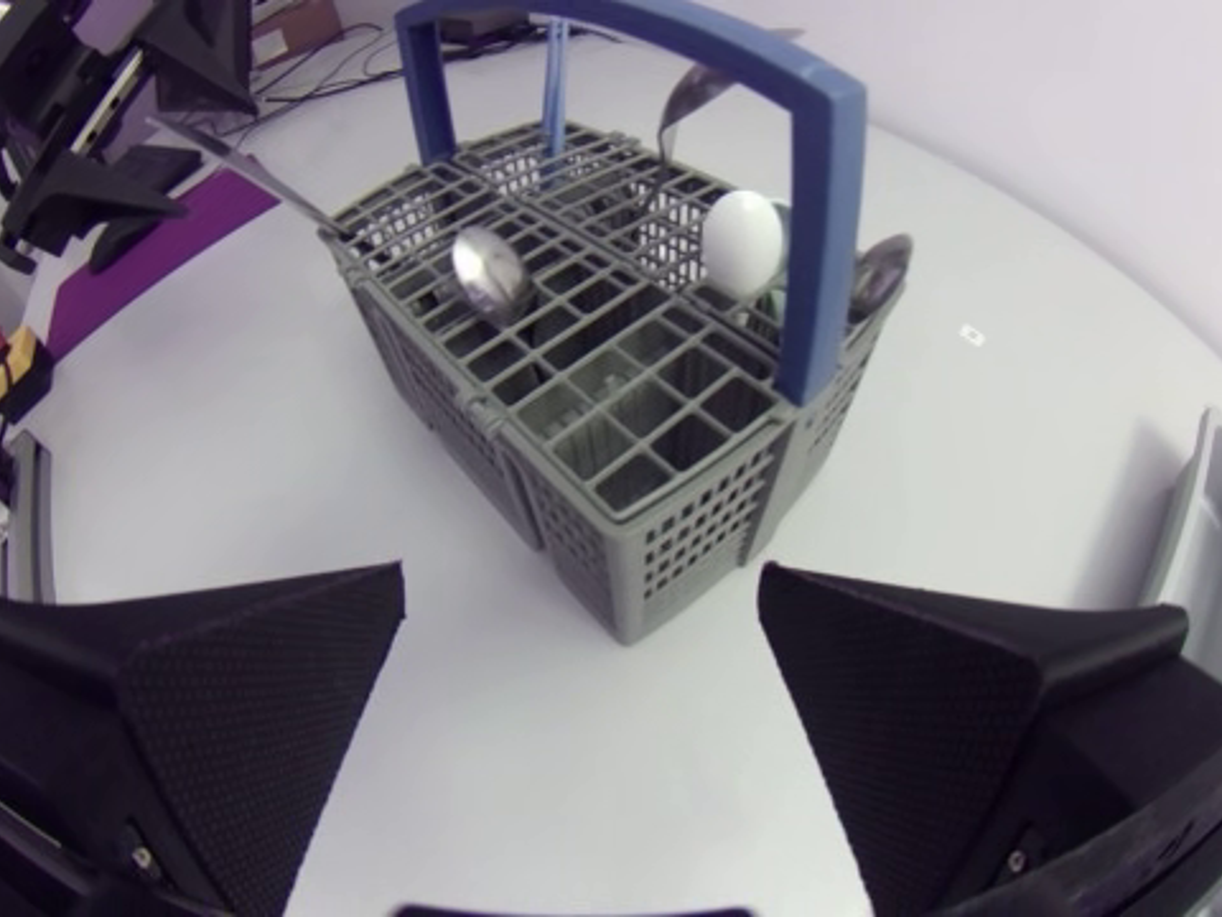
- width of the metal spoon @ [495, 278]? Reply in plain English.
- Maybe 2.2 centimetres.
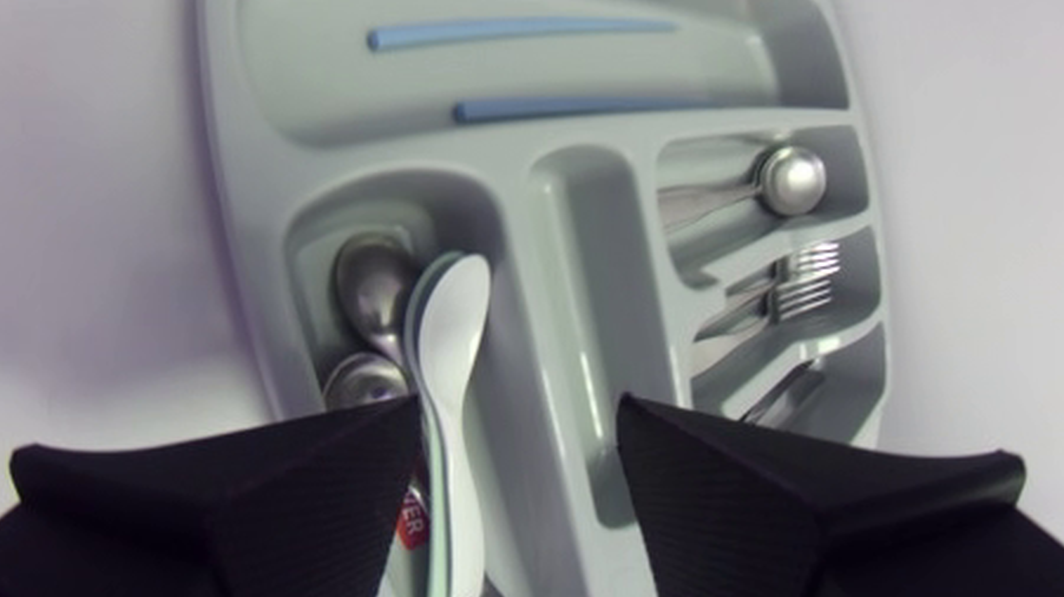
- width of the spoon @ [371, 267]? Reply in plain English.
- Maybe 2.1 centimetres.
